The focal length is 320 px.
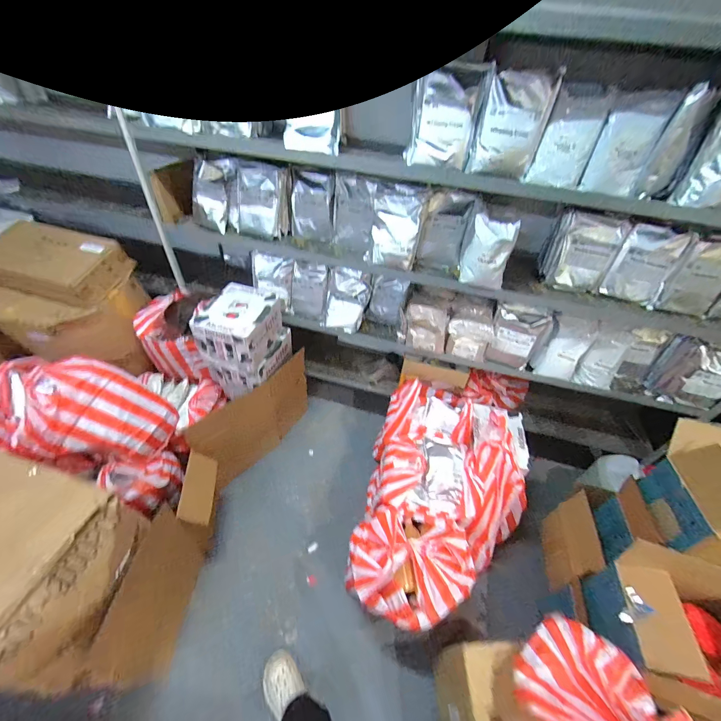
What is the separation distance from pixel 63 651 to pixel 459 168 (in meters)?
1.68

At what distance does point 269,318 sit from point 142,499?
2.691 feet

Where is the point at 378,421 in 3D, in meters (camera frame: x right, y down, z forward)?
(0.101, 0.335, 1.737)

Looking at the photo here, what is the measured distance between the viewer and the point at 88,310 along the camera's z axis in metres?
1.29

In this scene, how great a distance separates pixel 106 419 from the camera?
115.9 cm

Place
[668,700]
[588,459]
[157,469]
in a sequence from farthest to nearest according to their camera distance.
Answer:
[588,459]
[157,469]
[668,700]

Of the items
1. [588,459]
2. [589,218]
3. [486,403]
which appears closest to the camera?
[589,218]

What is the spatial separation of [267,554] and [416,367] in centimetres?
105.5

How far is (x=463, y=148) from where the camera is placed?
3.335 feet

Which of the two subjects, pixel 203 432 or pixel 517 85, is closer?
pixel 517 85

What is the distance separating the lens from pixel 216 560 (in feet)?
4.31

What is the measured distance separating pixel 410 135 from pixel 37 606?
1642mm

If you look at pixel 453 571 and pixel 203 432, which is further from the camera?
pixel 203 432

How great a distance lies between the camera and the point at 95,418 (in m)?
1.14

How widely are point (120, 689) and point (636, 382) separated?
2175 mm

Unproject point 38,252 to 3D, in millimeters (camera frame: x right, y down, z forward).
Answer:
(-1308, -440, 1282)

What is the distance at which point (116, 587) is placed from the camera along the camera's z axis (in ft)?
2.69

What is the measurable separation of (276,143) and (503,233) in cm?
95.8

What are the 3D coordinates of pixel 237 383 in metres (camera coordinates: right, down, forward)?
(-0.552, 0.103, 1.416)

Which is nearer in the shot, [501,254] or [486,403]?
[501,254]

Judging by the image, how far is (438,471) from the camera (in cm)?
127.5

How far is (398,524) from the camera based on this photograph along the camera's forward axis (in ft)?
3.79

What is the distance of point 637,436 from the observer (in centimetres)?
153.3
